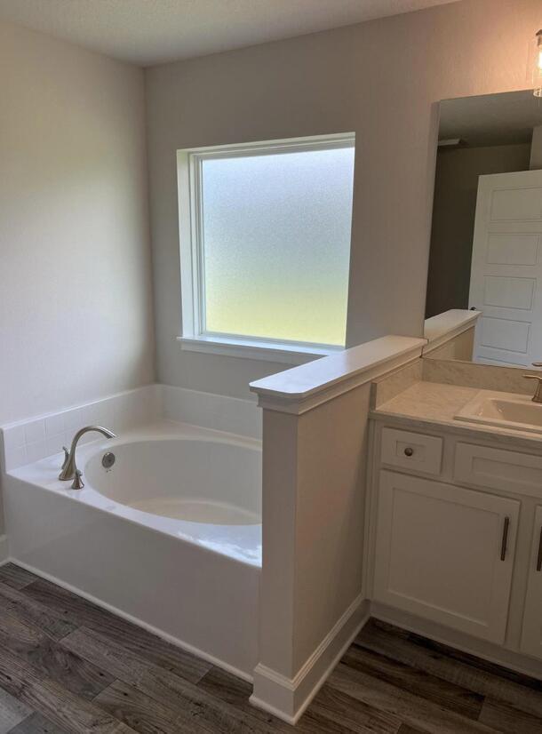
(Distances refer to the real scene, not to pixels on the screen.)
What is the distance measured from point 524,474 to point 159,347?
7.07ft

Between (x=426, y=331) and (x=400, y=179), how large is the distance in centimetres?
65

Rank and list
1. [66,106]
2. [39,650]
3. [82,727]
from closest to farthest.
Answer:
[82,727] < [39,650] < [66,106]

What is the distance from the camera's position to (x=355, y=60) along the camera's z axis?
2.30m

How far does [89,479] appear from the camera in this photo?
8.63 feet

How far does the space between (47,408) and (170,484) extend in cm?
76

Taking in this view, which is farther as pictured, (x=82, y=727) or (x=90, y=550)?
(x=90, y=550)

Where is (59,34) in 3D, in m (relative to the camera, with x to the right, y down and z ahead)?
(-0.93, -1.47, 2.40)

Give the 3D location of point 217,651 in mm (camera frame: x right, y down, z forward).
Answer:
(-185, 982, 1875)

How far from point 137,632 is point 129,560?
268 mm

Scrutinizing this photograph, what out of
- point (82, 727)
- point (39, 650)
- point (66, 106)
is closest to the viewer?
point (82, 727)

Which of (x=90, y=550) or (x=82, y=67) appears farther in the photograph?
(x=82, y=67)

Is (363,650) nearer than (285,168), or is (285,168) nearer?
(363,650)

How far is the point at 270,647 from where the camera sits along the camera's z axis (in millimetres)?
1677

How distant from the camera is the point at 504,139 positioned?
206cm

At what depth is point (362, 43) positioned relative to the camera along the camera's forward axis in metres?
2.27

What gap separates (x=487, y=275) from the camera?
2201 millimetres

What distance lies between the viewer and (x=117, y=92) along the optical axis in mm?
2785

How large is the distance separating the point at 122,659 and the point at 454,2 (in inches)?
106

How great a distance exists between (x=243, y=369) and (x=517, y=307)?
1402mm

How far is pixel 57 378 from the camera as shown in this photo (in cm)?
266

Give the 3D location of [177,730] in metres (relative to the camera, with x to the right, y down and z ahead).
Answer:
(-0.28, 1.09, 1.62)

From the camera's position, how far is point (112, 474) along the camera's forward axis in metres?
2.78
